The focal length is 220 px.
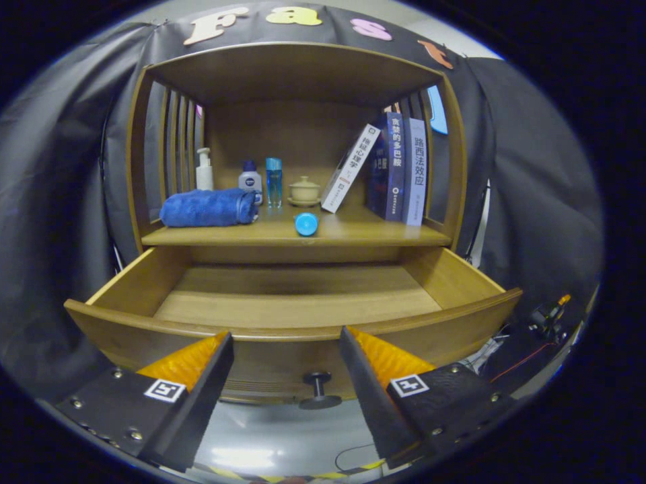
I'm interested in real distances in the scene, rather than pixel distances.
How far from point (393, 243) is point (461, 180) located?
0.601 feet

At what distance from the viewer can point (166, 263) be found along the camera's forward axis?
31.6 cm

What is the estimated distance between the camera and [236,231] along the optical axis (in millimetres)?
327

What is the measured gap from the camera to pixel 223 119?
0.513 metres

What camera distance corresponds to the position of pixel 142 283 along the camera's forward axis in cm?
23.7

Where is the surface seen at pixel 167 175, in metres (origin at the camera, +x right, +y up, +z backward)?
(-0.306, 0.161, -0.344)

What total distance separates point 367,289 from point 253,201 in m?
0.286

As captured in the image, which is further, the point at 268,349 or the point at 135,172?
the point at 135,172

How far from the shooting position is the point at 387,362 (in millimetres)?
95

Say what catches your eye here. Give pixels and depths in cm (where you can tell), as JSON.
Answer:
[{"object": "white pump bottle", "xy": [204, 171], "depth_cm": 47.4}, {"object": "countertop", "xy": [376, 234], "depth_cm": 34.2}, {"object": "small blue bottle", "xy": [306, 223], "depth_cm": 30.8}, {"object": "wooden drawer", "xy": [293, 326]}, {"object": "small lidded cup", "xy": [303, 191], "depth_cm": 53.7}, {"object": "rolled blue towel", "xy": [208, 206], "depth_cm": 33.1}]

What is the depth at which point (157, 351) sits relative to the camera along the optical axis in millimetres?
127

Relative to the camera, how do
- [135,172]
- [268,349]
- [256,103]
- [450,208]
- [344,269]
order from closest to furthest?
1. [268,349]
2. [135,172]
3. [450,208]
4. [344,269]
5. [256,103]

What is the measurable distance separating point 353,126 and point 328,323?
0.622m

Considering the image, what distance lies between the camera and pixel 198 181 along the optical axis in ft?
1.573

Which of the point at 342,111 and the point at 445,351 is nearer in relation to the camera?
the point at 445,351

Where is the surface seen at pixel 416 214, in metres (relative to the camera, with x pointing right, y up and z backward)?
(0.194, 0.066, -0.420)

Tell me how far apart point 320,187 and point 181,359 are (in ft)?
2.025

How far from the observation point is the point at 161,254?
30.2 centimetres
